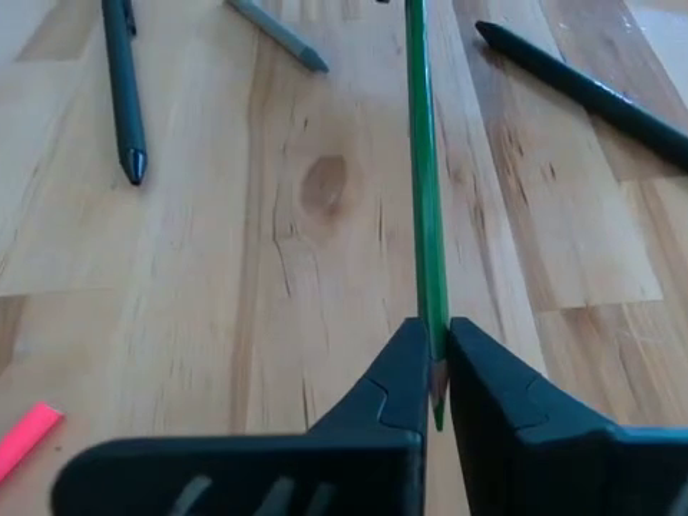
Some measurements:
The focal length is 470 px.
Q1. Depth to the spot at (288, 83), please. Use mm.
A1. 210

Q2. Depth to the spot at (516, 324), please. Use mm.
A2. 139

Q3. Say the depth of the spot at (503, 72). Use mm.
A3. 201

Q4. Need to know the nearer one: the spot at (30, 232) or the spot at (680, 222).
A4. spot at (680, 222)

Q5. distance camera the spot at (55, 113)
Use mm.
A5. 213

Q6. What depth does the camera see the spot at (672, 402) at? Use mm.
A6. 121

